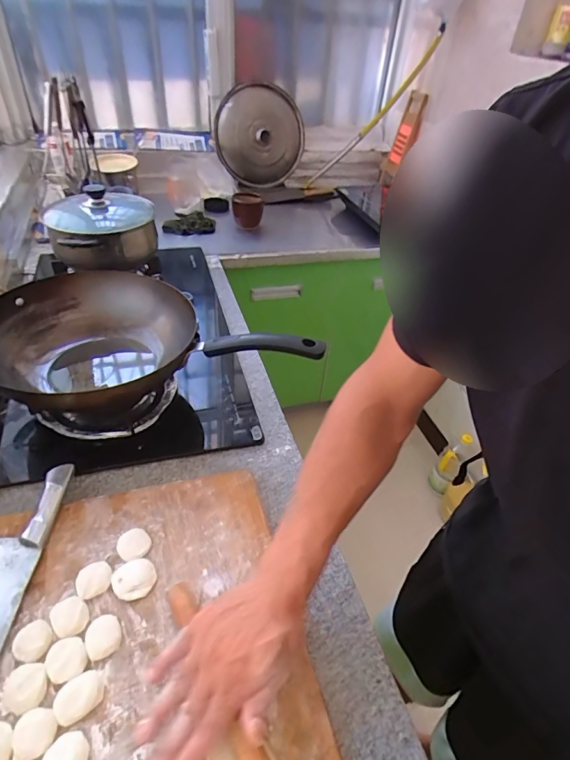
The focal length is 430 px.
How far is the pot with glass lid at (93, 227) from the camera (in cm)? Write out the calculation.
Opposite edges: (43, 223), (155, 223)
Actual size: about 24.6 cm
Size in the image = 155 - 43 = 112 px
Distance = focal length * actual size / size in the image = 430 * 24.6 / 112 = 94.4 cm
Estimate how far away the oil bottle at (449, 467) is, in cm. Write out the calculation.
Opposite edges: (471, 436), (431, 487)
Actual size: about 23.1 cm
Size in the image = sqrt((471 - 431)^2 + (487 - 436)^2) = 65 px
Distance = focal length * actual size / size in the image = 430 * 23.1 / 65 = 152.8 cm
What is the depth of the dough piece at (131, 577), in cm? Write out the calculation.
Opposite edges: (111, 579), (157, 579)
Actual size: about 5.3 cm
Size in the image = 157 - 111 = 46 px
Distance = focal length * actual size / size in the image = 430 * 5.3 / 46 = 49.5 cm
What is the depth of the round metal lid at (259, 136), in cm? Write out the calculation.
Opposite edges: (257, 83), (257, 189)
Actual size: about 37.9 cm
Size in the image = 189 - 83 = 106 px
Distance = focal length * actual size / size in the image = 430 * 37.9 / 106 = 153.7 cm
